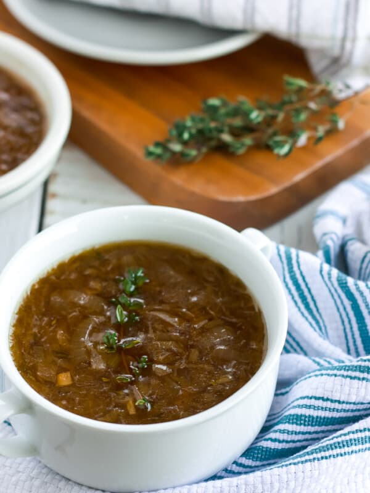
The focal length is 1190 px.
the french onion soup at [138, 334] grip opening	4.3 inches
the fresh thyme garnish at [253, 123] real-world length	4.5 inches
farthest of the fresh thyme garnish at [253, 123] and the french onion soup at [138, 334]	the fresh thyme garnish
